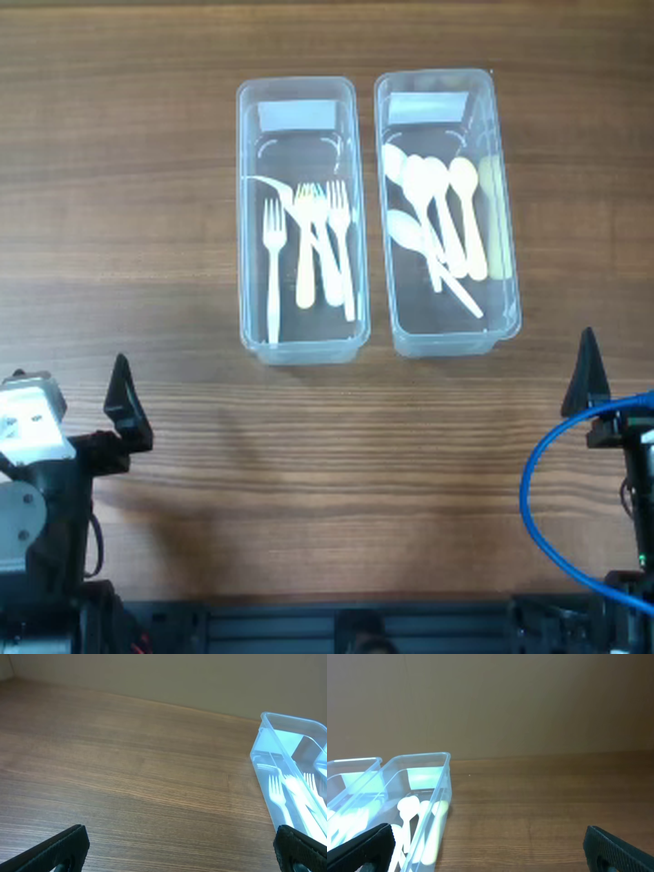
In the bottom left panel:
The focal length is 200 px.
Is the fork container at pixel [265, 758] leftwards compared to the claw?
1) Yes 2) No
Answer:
2
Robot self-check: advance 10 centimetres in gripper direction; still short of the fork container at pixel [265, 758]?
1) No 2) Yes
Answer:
2
